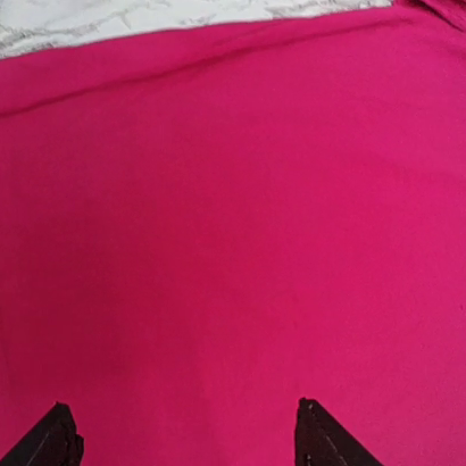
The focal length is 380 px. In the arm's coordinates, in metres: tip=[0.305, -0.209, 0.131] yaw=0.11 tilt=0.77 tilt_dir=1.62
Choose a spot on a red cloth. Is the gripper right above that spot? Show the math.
Red cloth: pixel (232, 222)
Spot straight below the gripper: (174, 386)
Offset right in the picture ≈ 0.037 m
Offset up in the picture ≈ 0.100 m
Picture right, in the arm's axes = (cos(yaw), sin(yaw)) = (cos(0.11), sin(0.11)) = (0.994, 0.110)
Picture up, in the arm's axes = (-sin(yaw), cos(yaw)) = (-0.110, 0.994)
Move = offset right * picture right + offset up * picture up = 0.037 * (0.994, 0.110) + 0.100 * (-0.110, 0.994) = (0.026, 0.103) m
Goal = tip + move = (0.305, -0.209) + (0.026, 0.103) = (0.331, -0.106) m
Length of the move = sqrt(0.026^2 + 0.103^2) = 0.106 m
Lined up (within 0.02 m)? 0.106 >= 0.02, so no
